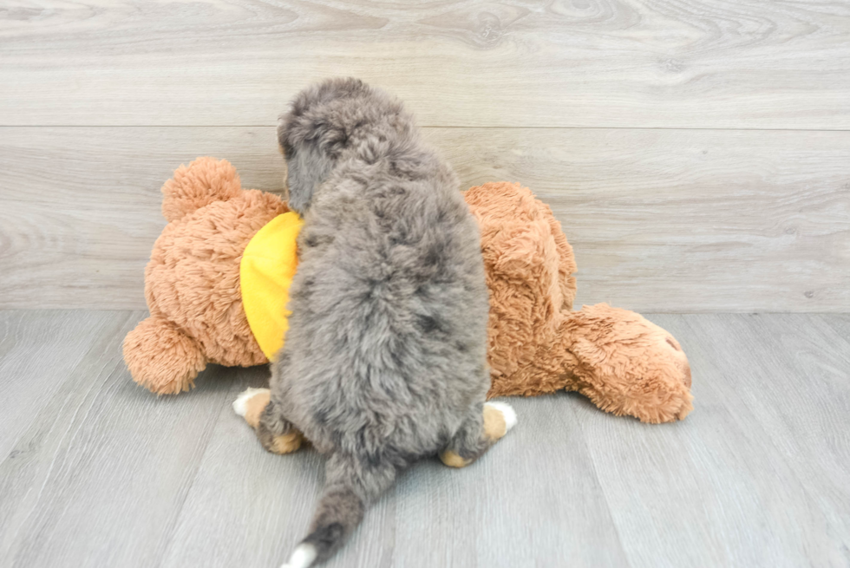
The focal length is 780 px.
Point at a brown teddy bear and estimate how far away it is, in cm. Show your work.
Position in the image: (514, 288)
Endpoints: (150, 266), (675, 340)
Span in pixels = sqrt((675 - 150)^2 + (340 - 266)^2) = 530 px
Actual span: about 42.0 cm
Distance = focal length * actual span / span in pixels = 780 * 42.0 / 530 = 61.8 cm
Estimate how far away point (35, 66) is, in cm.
66.0
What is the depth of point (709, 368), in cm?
69.3
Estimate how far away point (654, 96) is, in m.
0.67
